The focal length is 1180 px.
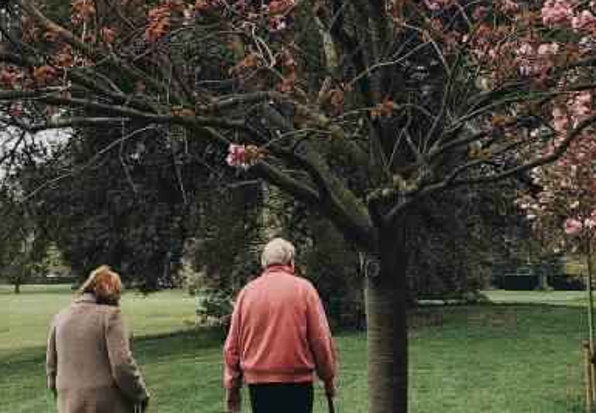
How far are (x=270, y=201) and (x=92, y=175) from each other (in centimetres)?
380

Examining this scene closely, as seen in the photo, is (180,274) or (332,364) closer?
(332,364)

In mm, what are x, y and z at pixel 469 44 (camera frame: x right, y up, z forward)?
(998, 946, 6779)

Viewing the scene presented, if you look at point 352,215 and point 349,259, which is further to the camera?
point 349,259

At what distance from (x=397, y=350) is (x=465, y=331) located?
763 inches

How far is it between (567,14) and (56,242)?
20271mm

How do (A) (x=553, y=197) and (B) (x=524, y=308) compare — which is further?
(B) (x=524, y=308)

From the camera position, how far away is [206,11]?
7.12 m

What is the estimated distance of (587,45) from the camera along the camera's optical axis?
22.9 feet

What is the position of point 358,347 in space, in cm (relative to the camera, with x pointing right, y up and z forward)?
(119, -277, 2323)

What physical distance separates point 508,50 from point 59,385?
149 inches

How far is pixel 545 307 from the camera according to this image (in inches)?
1288

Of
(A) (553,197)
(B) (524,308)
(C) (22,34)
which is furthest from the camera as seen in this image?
(B) (524,308)

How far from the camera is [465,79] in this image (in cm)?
721

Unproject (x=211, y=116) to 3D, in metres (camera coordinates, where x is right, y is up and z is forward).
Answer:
(-0.41, 0.42, 5.62)

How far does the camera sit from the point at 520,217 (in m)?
27.6

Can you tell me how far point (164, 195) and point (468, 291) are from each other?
460 inches

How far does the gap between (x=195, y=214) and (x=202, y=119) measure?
1974cm

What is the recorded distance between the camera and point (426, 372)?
60.3ft

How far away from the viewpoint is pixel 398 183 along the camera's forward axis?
20.5 ft

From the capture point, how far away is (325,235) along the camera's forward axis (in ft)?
83.0

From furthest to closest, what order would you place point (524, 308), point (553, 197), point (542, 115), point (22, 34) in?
point (524, 308), point (553, 197), point (542, 115), point (22, 34)

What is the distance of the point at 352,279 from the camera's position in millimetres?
26413
